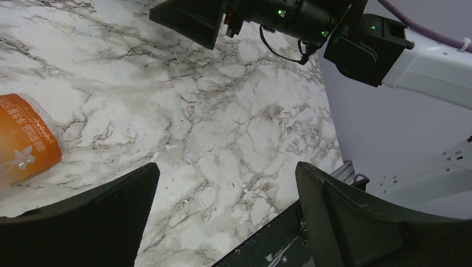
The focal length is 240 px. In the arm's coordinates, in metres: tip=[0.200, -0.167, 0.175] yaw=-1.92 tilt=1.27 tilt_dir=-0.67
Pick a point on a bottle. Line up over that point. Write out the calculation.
Bottle: pixel (32, 146)
Spot straight below the gripper: (117, 181)
Offset right in the image ≈ -0.085 m
Offset up in the image ≈ 0.017 m
Image right, in the arm's axes = (cos(yaw), sin(yaw)) = (cos(-1.92), sin(-1.92)) = (-0.342, -0.940)
Image up, in the arm's axes = (-sin(yaw), cos(yaw)) = (0.940, -0.342)
Move = offset right * image right + offset up * image up = -0.085 * (-0.342, -0.940) + 0.017 * (0.940, -0.342) = (0.045, 0.074) m
New position = tip + move = (0.200, -0.167) + (0.045, 0.074) = (0.245, -0.093) m
Length of the move = sqrt(0.045^2 + 0.074^2) = 0.087 m
Lined up before the move (within 0.02 m)? 0.087 >= 0.02, so no
